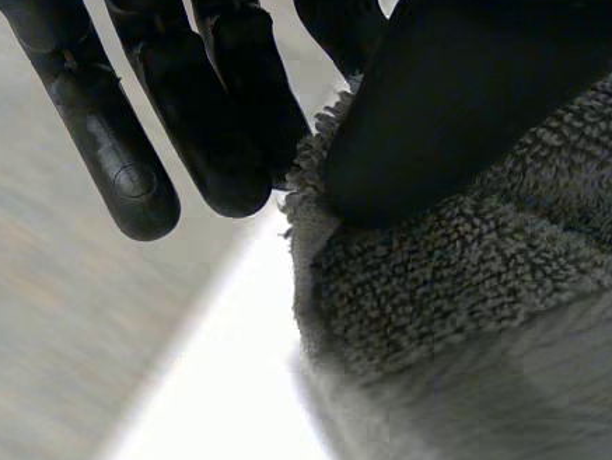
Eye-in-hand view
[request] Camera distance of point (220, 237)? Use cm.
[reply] 60.1
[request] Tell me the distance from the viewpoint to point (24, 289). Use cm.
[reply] 53.3
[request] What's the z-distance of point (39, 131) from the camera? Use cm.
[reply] 52.5
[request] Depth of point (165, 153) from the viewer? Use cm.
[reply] 57.1
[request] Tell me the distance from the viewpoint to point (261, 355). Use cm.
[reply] 46.6
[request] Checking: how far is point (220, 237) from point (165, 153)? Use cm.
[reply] 10.7
